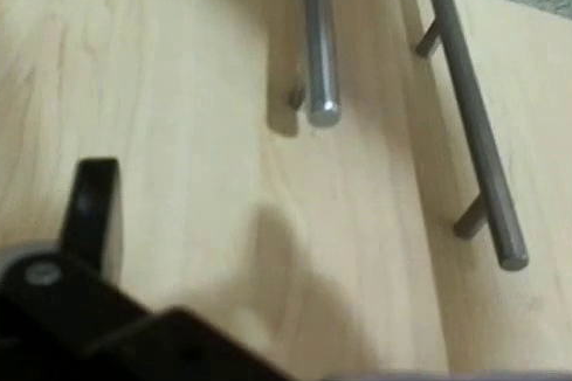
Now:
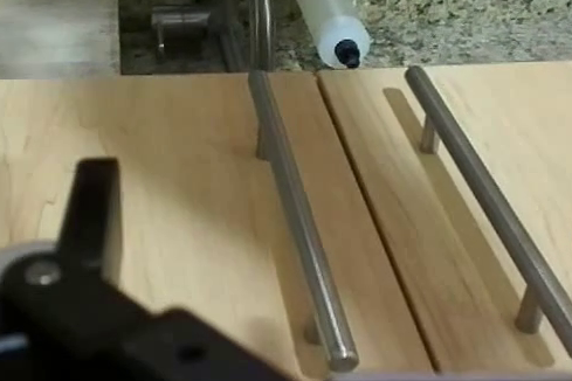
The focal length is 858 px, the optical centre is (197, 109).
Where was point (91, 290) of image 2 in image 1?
on the gripper
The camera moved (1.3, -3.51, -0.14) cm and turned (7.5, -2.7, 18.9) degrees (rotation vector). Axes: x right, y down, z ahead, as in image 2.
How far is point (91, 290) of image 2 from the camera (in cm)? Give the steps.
Match in image 1: it moves with the camera, so can't triangulate
Depth ≈ 11.2 cm
